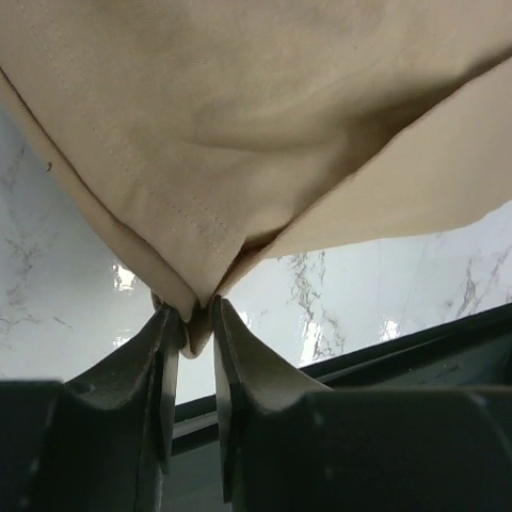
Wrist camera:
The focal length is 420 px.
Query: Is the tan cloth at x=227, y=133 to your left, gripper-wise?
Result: no
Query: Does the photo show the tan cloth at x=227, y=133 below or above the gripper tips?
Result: above
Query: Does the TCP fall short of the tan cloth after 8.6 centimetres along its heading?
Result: no
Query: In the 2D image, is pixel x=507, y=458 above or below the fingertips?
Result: below
